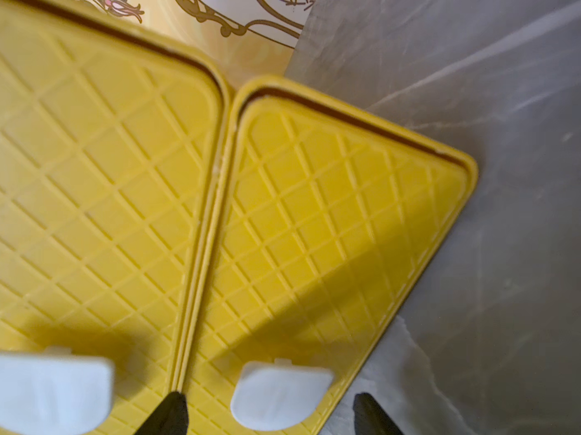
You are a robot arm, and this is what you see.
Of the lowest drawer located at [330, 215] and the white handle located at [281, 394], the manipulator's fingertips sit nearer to the white handle.
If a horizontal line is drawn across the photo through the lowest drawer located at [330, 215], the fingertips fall below it.
